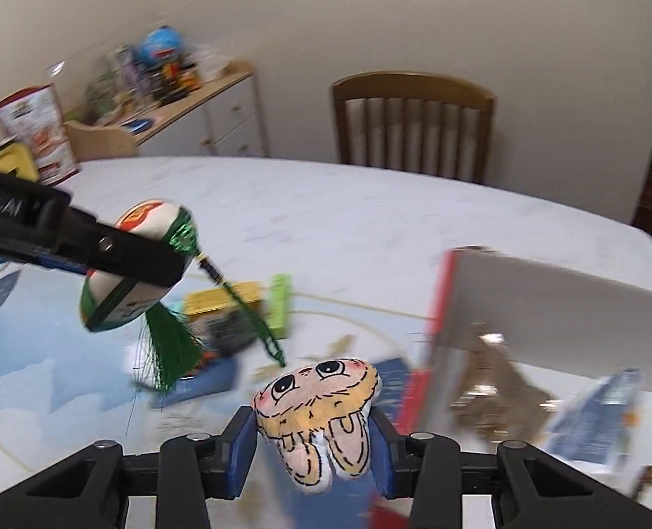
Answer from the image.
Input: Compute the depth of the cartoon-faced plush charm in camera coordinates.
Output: 123 millimetres
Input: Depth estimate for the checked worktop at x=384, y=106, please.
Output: no checked worktop visible
